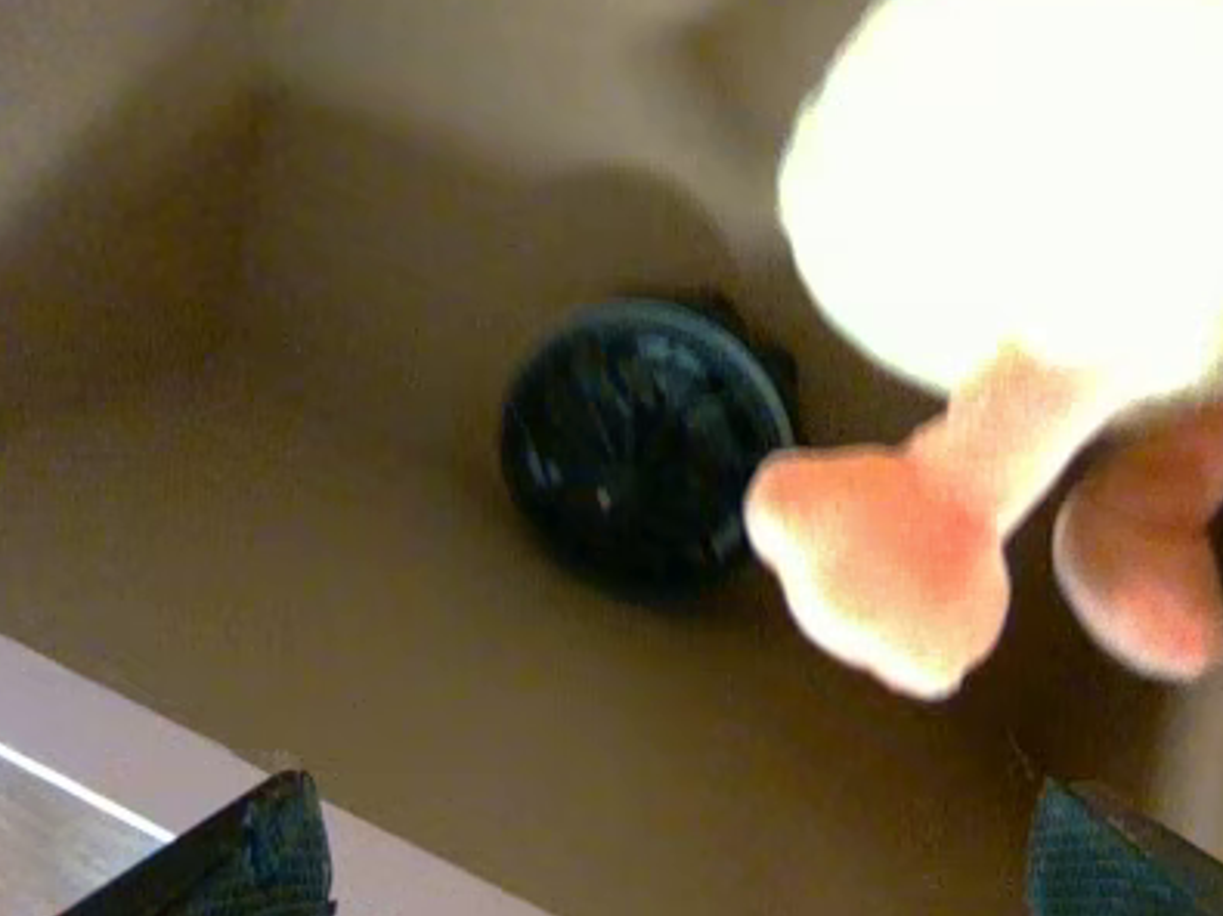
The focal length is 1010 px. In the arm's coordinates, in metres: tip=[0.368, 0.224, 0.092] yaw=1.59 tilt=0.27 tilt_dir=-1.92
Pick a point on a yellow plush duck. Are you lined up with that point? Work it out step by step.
Yellow plush duck: at (1128, 119)
Going straight down, the gripper lands at: (827, 479)
Offset right in the picture ≈ 0.036 m
Offset up in the picture ≈ 0.063 m
Picture right, in the arm's axes = (cos(yaw), sin(yaw)) = (cos(1.59), sin(1.59)) = (-0.019, 1.000)
Picture up, in the arm's axes = (-sin(yaw), cos(yaw)) = (-1.000, -0.019)
Move = offset right × picture right + offset up × picture up = 0.036 × (-0.019, 1.000) + 0.063 × (-1.000, -0.019) = (-0.064, 0.035) m
New position = tip + move = (0.368, 0.224) + (-0.064, 0.035) = (0.304, 0.259) m
Distance to move = √((-0.064)² + 0.035²) = 0.073 m
Lined up (within 0.02 m)? 0.073 ≥ 0.02, so no
